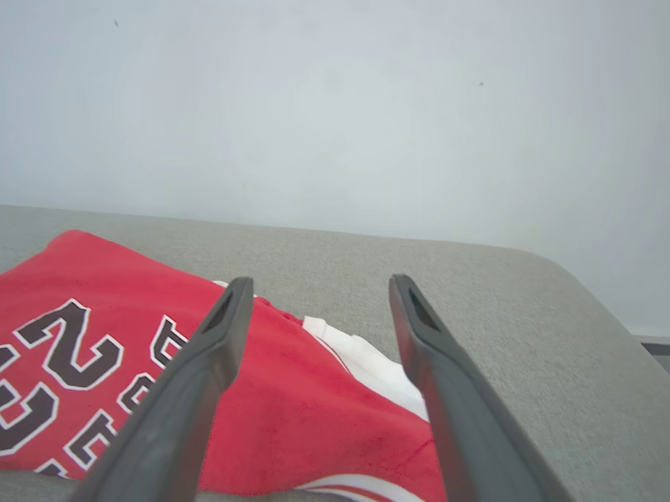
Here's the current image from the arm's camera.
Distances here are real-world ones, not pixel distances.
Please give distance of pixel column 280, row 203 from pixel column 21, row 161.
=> about 495 millimeters
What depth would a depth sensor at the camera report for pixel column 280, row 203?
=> about 651 millimeters
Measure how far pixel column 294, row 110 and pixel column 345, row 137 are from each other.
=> about 95 millimeters
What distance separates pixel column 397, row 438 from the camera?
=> about 170 millimeters
